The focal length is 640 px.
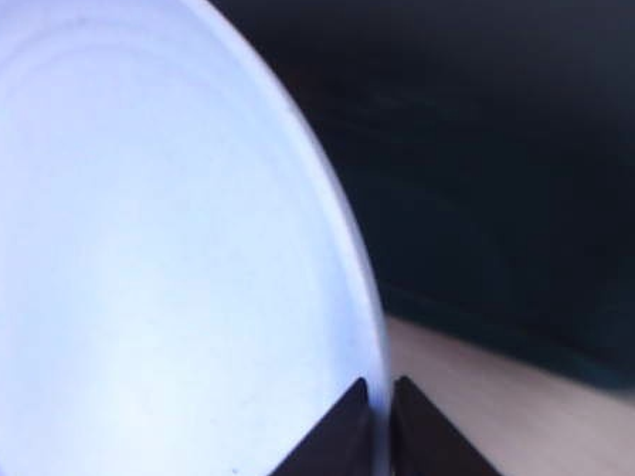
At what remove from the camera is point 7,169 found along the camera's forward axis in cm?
18.7

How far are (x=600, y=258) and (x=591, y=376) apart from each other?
43 mm

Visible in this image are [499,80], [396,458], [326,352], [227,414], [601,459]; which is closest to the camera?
[396,458]

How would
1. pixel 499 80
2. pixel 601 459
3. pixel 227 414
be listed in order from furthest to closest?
pixel 499 80 → pixel 601 459 → pixel 227 414

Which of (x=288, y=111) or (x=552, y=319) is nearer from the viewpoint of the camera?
(x=288, y=111)

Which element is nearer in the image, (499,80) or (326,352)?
(326,352)

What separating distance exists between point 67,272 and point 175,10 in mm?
83

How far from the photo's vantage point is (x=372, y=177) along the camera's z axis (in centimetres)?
25.6

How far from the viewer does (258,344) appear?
15.0cm

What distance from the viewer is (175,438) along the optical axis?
0.557 ft

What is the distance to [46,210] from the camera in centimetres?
18.2

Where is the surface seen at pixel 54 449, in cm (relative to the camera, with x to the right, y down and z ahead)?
(-7.7, 6.2, 19.6)

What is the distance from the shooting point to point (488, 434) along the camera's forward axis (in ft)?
0.765

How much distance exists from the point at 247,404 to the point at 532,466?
5.00 inches

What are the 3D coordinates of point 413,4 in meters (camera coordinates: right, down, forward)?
(0.039, -0.095, 0.258)

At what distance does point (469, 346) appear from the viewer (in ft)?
0.783

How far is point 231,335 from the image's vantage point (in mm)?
154

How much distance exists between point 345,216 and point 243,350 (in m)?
0.057

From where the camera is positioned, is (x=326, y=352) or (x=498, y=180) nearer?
(x=326, y=352)

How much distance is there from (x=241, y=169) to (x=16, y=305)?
95 mm

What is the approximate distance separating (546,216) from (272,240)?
5.20 inches

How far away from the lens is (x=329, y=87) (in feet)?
0.874

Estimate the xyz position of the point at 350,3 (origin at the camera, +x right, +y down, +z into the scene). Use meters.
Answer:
(0.014, -0.098, 0.267)
